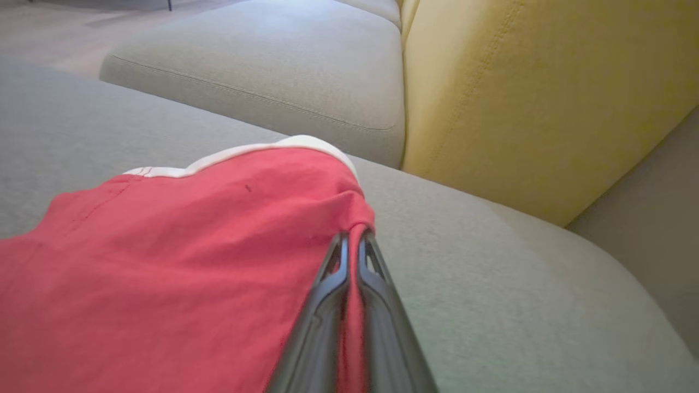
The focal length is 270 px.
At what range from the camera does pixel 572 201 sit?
430 mm

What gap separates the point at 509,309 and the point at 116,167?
0.310 meters

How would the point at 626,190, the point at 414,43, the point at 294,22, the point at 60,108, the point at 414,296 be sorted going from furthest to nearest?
the point at 414,43 → the point at 294,22 → the point at 626,190 → the point at 60,108 → the point at 414,296

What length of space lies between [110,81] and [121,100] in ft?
0.857

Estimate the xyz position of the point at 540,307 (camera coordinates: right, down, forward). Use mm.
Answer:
(150, 70, 208)

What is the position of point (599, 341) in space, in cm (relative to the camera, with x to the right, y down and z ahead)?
(19.4, 9.6, 20.0)

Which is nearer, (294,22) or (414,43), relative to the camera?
(294,22)

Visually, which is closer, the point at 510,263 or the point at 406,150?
the point at 510,263

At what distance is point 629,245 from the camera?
0.379 meters

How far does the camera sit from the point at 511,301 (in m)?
0.204

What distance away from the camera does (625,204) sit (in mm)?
397

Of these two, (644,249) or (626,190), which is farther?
(626,190)

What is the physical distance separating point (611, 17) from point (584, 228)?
1.056 feet

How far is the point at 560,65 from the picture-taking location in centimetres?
30.8

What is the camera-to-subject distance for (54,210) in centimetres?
13.4

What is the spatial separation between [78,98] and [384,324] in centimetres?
36.3

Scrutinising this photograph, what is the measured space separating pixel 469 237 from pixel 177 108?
1.067ft

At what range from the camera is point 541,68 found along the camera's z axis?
314mm

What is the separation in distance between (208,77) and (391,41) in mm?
698

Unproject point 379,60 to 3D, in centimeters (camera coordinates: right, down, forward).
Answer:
(7.5, -40.5, 68.3)

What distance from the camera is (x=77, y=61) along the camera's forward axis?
3.336ft

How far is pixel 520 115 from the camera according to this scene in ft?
1.159

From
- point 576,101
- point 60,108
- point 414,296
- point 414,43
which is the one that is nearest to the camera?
point 414,296
